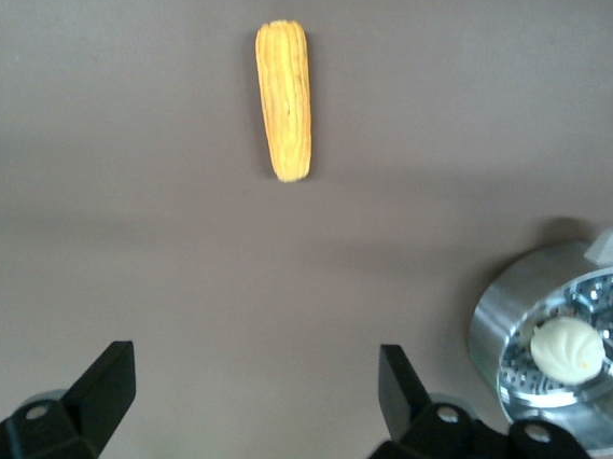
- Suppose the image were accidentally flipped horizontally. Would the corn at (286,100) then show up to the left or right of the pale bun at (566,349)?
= right
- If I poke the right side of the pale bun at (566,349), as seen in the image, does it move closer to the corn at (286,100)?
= yes
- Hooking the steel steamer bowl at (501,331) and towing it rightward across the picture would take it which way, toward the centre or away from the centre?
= away from the centre
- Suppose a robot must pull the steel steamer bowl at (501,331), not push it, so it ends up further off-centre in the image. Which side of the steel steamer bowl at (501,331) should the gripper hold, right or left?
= right
